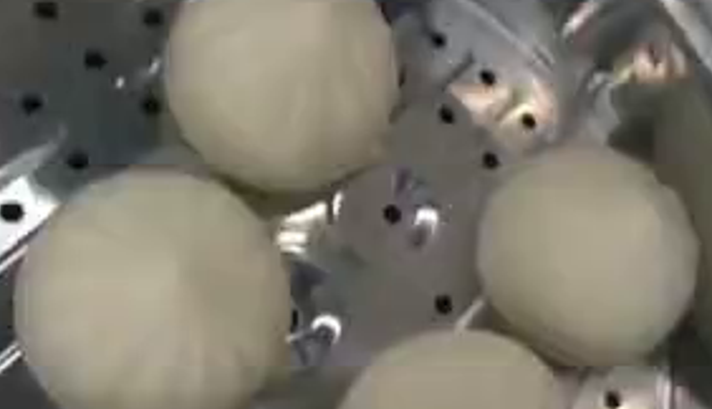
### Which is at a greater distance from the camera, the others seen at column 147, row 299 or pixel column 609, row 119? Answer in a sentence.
Pixel column 609, row 119 lies farther out.

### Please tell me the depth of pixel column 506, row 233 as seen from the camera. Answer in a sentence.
Pixel column 506, row 233 sits about 26.3 cm away.

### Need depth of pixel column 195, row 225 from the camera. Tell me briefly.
Maybe 22.4 cm.

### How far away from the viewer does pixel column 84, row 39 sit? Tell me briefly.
Roughly 27.4 cm from the viewpoint.

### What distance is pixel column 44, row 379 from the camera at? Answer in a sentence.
Pixel column 44, row 379 sits about 21.7 cm away.

